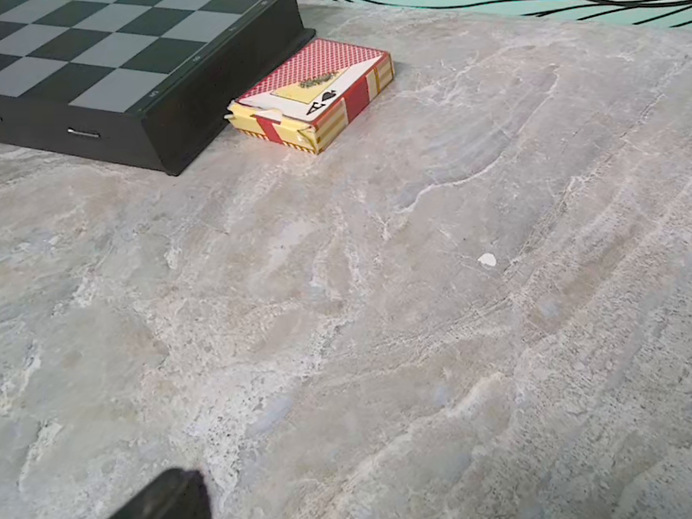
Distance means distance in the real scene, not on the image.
point (661, 218) distance from point (518, 340): 4 inches
point (277, 167) depth from viewpoint: 13 inches
farther item, point (518, 340) vs point (45, 293): Point (45, 293)
camera range to point (432, 325): 9 inches
